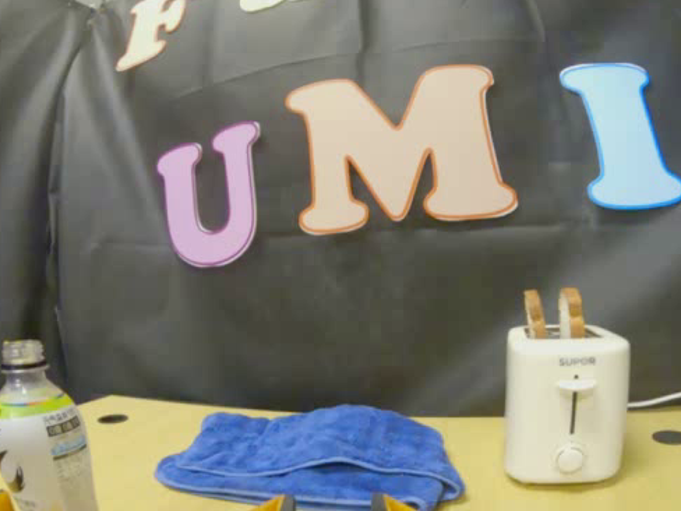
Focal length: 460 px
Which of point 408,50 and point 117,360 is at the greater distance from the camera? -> Point 117,360.
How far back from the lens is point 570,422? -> Roughly 38.8 centimeters.
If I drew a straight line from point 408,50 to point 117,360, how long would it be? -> Roughly 108.6 centimeters.
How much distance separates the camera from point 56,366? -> Roughly 103.9 centimeters.
